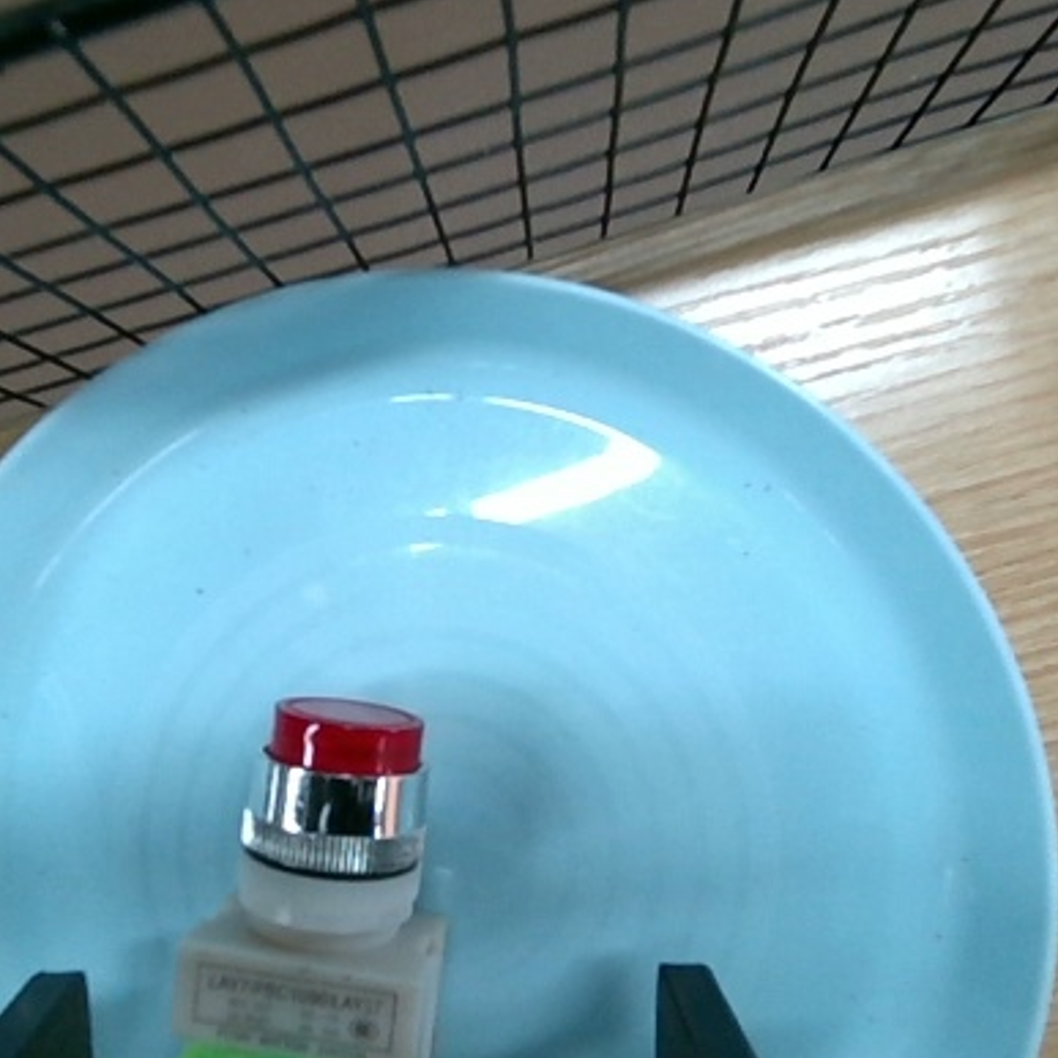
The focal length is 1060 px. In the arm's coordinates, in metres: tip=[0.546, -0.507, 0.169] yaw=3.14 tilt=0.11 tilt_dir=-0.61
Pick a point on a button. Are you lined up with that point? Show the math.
Button: at (326, 985)
Where the gripper would land: (376, 1000)
Offset right in the image ≈ -0.005 m
Offset up in the image ≈ 0.008 m
Image right, in the arm's axes = (cos(yaw), sin(yaw)) = (cos(3.14), sin(3.14)) = (-1.000, 0.002)
Image up, in the arm's axes = (-sin(yaw), cos(yaw)) = (-0.002, -1.000)
Move = offset right × image right + offset up × image up = -0.005 × (-1.000, 0.002) + 0.008 × (-0.002, -1.000) = (0.005, -0.008) m
Goal = tip + move = (0.546, -0.507) + (0.005, -0.008) = (0.551, -0.515) m
Length of the move = √(0.005² + (-0.008)²) = 0.009 m
Lined up (within 0.02 m)? 0.009 < 0.02, so yes
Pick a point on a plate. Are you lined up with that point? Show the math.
Plate: at (709, 643)
Where the gripper would land: (376, 1000)
Offset right in the image ≈ 0.053 m
Offset up in the image ≈ 0.054 m
Image right, in the arm's axes = (cos(yaw), sin(yaw)) = (cos(3.14), sin(3.14)) = (-1.000, 0.002)
Image up, in the arm's axes = (-sin(yaw), cos(yaw)) = (-0.002, -1.000)
Move = offset right × image right + offset up × image up = 0.053 × (-1.000, 0.002) + 0.054 × (-0.002, -1.000) = (-0.053, -0.054) m
Goal = tip + move = (0.546, -0.507) + (-0.053, -0.054) = (0.493, -0.561) m
Length of the move = √((-0.053)² + (-0.054)²) = 0.076 m
Lined up (within 0.02 m)? 0.076 ≥ 0.02, so no
